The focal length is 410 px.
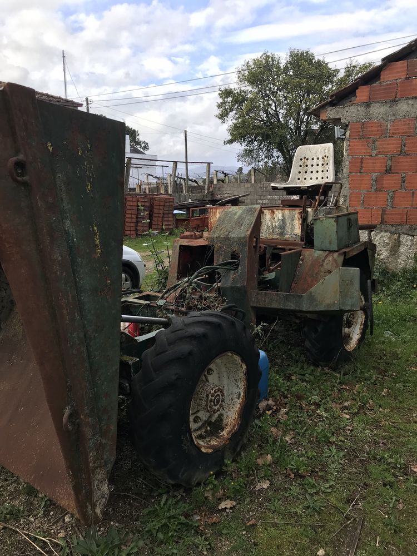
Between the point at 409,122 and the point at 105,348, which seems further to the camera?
the point at 409,122

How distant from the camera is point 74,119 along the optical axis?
1.75m

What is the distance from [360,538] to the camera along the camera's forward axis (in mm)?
2207

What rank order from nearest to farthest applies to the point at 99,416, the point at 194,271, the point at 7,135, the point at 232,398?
the point at 7,135 → the point at 99,416 → the point at 232,398 → the point at 194,271

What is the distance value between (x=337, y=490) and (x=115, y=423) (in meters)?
1.47

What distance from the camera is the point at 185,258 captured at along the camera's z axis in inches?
159

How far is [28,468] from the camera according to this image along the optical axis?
2.13 metres

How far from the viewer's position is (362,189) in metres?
6.88

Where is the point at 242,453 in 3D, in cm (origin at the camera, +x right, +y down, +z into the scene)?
(23, 118, 276)

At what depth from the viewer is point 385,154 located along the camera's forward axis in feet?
21.7

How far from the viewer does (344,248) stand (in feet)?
13.5

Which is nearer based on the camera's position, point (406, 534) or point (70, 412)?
point (70, 412)

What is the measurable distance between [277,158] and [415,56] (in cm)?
1829

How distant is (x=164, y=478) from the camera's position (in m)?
2.23

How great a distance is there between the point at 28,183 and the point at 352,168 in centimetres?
634

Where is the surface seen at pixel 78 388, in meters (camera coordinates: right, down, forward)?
(-0.57, 0.48, 1.79)

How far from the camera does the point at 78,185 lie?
1.79 m

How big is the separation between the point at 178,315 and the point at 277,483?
131cm

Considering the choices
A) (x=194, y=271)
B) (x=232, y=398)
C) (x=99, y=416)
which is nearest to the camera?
(x=99, y=416)

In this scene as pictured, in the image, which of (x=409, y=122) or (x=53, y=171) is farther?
(x=409, y=122)

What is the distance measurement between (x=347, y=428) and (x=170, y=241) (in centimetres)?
1049

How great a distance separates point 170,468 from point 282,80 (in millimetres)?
23547

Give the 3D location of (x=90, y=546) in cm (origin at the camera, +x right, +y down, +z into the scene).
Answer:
(-57, 129, 198)
